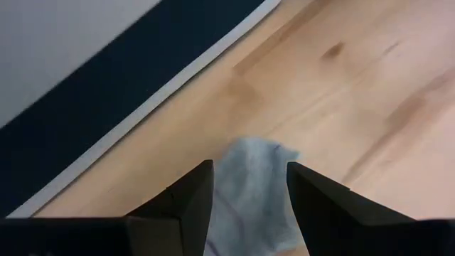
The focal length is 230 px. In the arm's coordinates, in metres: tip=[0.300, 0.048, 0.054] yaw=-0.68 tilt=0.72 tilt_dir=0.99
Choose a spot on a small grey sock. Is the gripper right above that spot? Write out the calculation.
Small grey sock: pixel (250, 188)
Going straight down, the gripper lands at: (251, 184)
Error right in the image ≈ 0.000 m
Error up in the image ≈ -0.002 m
Image right, in the arm's axes = (cos(yaw), sin(yaw)) = (cos(-0.68), sin(-0.68)) = (0.778, -0.629)
Image up, in the arm's axes = (-sin(yaw), cos(yaw)) = (0.629, 0.778)
Move = error right · image right + error up · image up = 0.000 · (0.778, -0.629) + (-0.002) · (0.629, 0.778) = (-0.001, -0.002) m
New position = tip + move = (0.300, 0.048) + (-0.001, -0.002) = (0.299, 0.046) m
Length of the move = √((-0.001)² + (-0.002)²) = 0.002 m
Lined up (within 0.02 m)? 0.002 < 0.02, so yes
